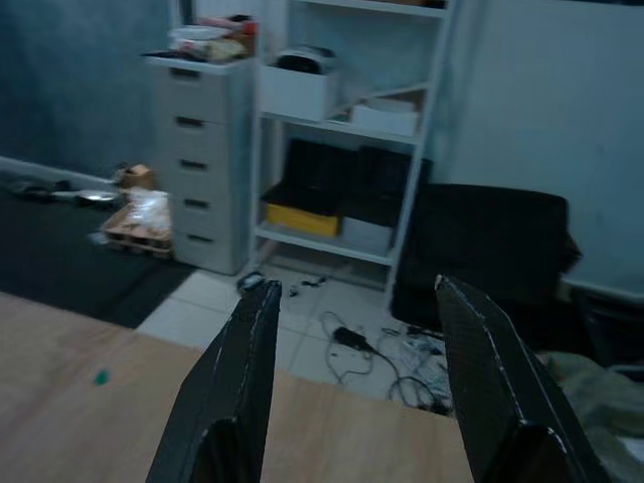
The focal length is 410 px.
Q: Let me know whether the spot at pixel [333, 439] is farther from the camera than 67 cm.
A: no
Q: please estimate depth for the spot at pixel [506, 377]
A: 7 cm
Q: How much is the distance from the spot at pixel [321, 348] to the spot at pixel [260, 318]?
A: 117 cm
Q: Estimate how far from the lens the spot at pixel [312, 421] is.
A: 34 cm
Q: what is distance of the spot at pixel [260, 318] to the camera
A: 9 cm
Q: Based on this photo, what's the distance between the spot at pixel [183, 32] and the spot at pixel [333, 439]?
A: 124 cm
Q: please estimate depth for the spot at pixel [242, 37]
A: 126 cm
Q: So how far is the spot at pixel [242, 37] from the spot at pixel [312, 421]?
A: 124 cm
